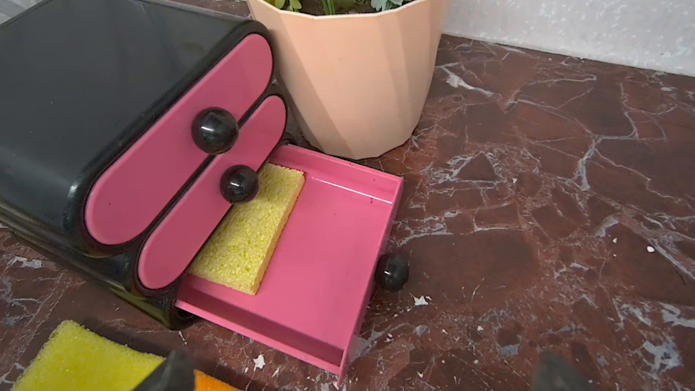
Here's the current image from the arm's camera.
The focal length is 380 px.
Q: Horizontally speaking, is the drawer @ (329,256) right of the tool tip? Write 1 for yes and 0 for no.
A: 0
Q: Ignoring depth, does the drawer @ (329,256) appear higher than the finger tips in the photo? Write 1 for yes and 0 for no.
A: 1
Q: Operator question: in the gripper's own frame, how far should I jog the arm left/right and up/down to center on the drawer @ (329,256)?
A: 3.1 centimeters left, then 14.9 centimeters down
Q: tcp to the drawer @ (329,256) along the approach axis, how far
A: About 21.1 centimeters
